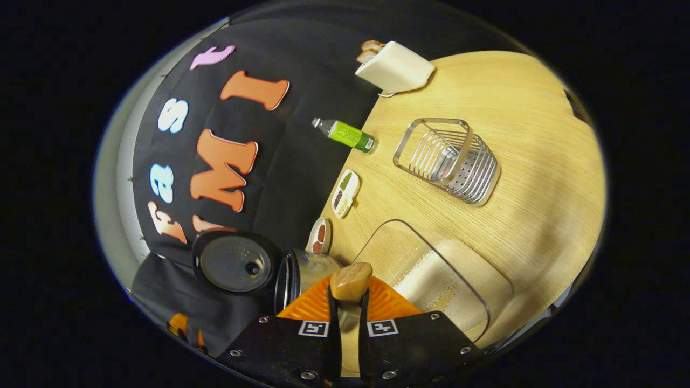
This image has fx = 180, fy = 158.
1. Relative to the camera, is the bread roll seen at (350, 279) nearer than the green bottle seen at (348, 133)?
yes
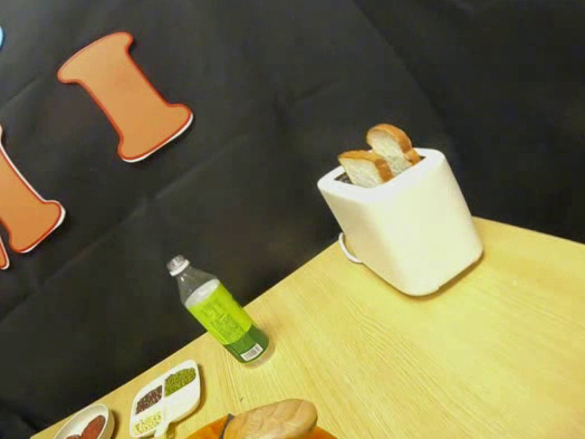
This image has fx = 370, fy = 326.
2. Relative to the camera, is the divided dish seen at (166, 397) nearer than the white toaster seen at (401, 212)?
no
